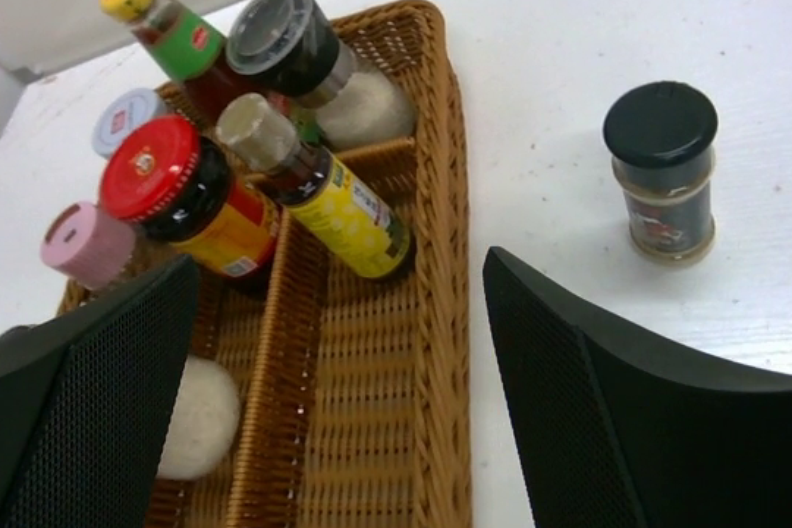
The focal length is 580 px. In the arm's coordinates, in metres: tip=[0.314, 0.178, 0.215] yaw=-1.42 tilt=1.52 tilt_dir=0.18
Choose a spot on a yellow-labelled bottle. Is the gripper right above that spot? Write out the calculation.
Yellow-labelled bottle: at (345, 213)
Where the gripper would land: (534, 430)
Gap right in the image ~ -0.058 m
Gap up in the image ~ 0.096 m
Image right, in the arm's axes = (cos(yaw), sin(yaw)) = (cos(-1.42), sin(-1.42)) = (0.150, -0.989)
Image up, in the arm's axes = (-sin(yaw), cos(yaw)) = (0.989, 0.150)
Move = gap right * image right + gap up * image up = -0.058 * (0.150, -0.989) + 0.096 * (0.989, 0.150) = (0.086, 0.072) m
Target = tip + move = (0.314, 0.178) + (0.086, 0.072) = (0.400, 0.250) m
Length of the move = sqrt(0.086**2 + 0.072**2) = 0.112 m
Lined up (within 0.02 m)? 0.112 >= 0.02, so no
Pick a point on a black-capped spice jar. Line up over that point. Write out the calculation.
Black-capped spice jar: at (660, 128)
Where the gripper would land: (534, 430)
Gap right in the image ~ 0.092 m
Gap up in the image ~ 0.079 m
Image right, in the arm's axes = (cos(yaw), sin(yaw)) = (cos(-1.42), sin(-1.42)) = (0.150, -0.989)
Image up, in the arm's axes = (-sin(yaw), cos(yaw)) = (0.989, 0.150)
Move = gap right * image right + gap up * image up = 0.092 * (0.150, -0.989) + 0.079 * (0.989, 0.150) = (0.092, -0.079) m
Target = tip + move = (0.314, 0.178) + (0.092, -0.079) = (0.406, 0.099) m
Length of the move = sqrt(0.092**2 + (-0.079)**2) = 0.121 m
Already lined up (within 0.02 m)? 0.121 >= 0.02, so no
